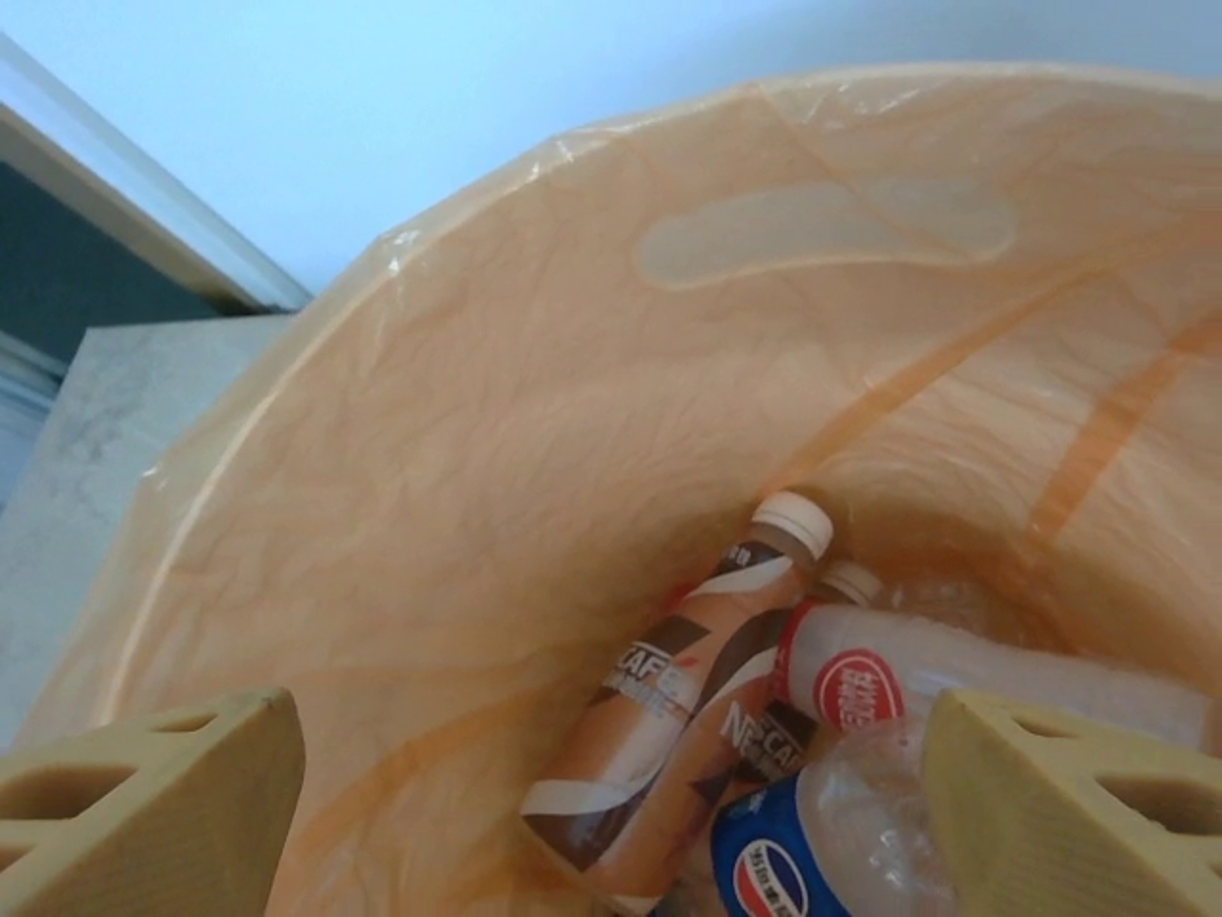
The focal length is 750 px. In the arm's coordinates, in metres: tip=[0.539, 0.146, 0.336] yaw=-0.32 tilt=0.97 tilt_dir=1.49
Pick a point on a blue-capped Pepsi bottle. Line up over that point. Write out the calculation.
Blue-capped Pepsi bottle: at (829, 841)
Where the gripper would land: (788, 790)
Gap right in the picture ≈ 0.012 m
Gap up in the picture ≈ -0.015 m
Picture right, in the arm's axes = (cos(yaw), sin(yaw)) = (cos(-0.32), sin(-0.32)) = (0.949, -0.315)
Picture up, in the arm's axes = (-sin(yaw), cos(yaw)) = (0.315, 0.949)
Move = gap right * picture right + gap up * picture up = 0.012 * (0.949, -0.315) + (-0.015) * (0.315, 0.949) = (0.007, -0.018) m
New position = tip + move = (0.539, 0.146) + (0.007, -0.018) = (0.546, 0.128) m
Distance to move = sqrt(0.007^2 + (-0.018)^2) = 0.019 m
Lined up to begin with (within 0.02 m)? 0.019 < 0.02, so yes
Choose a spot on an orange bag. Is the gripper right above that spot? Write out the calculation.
Orange bag: at (919, 295)
Where the gripper would land: (788, 790)
Gap right in the picture ≈ 0.057 m
Gap up in the picture ≈ 0.113 m
Picture right, in the arm's axes = (cos(yaw), sin(yaw)) = (cos(-0.32), sin(-0.32)) = (0.949, -0.315)
Picture up, in the arm's axes = (-sin(yaw), cos(yaw)) = (0.315, 0.949)
Move = gap right * picture right + gap up * picture up = 0.057 * (0.949, -0.315) + 0.113 * (0.315, 0.949) = (0.090, 0.089) m
New position = tip + move = (0.539, 0.146) + (0.090, 0.089) = (0.629, 0.235) m
Distance to move = sqrt(0.090^2 + 0.089^2) = 0.127 m
Lined up (within 0.02 m)? 0.127 >= 0.02, so no
